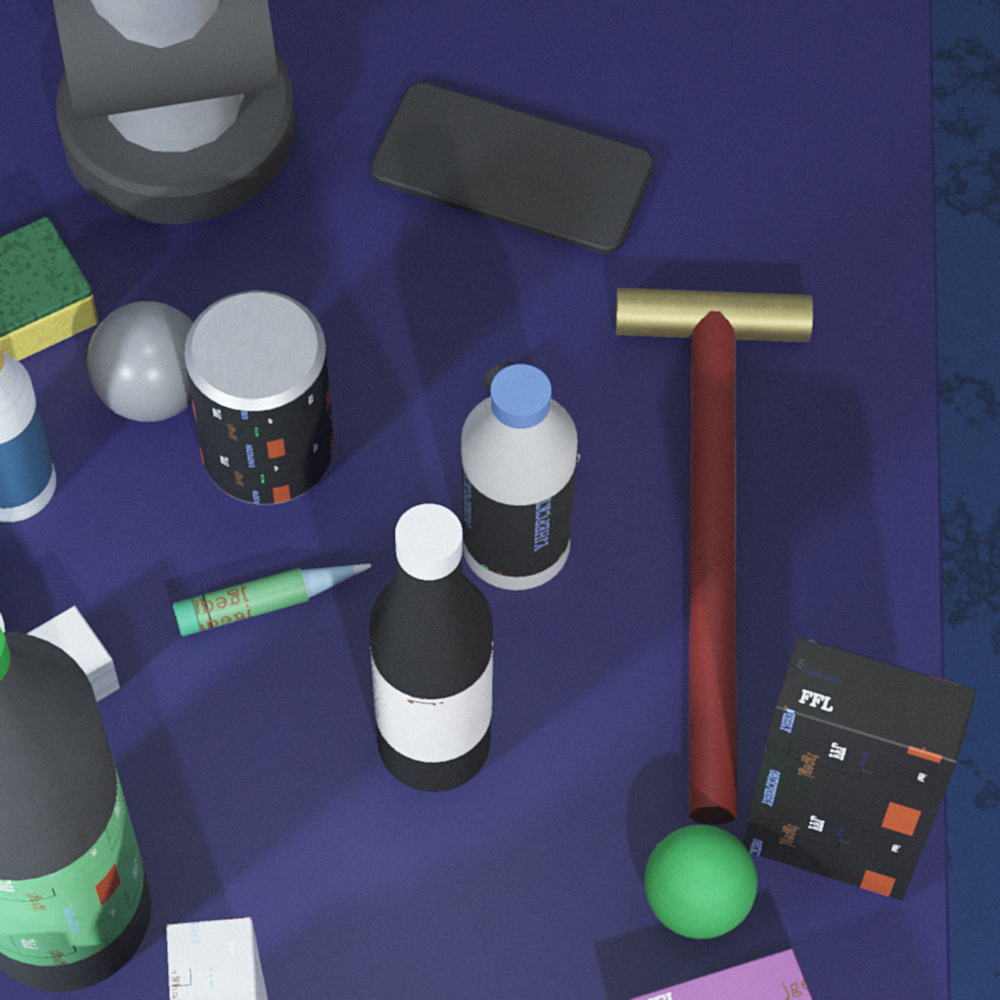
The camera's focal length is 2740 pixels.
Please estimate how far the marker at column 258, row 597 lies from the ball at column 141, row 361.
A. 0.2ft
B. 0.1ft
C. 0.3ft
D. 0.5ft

D. 0.5ft

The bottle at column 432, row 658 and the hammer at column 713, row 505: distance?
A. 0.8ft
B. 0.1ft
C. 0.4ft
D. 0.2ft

A. 0.8ft

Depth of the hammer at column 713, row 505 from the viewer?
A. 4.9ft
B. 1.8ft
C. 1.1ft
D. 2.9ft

A. 4.9ft

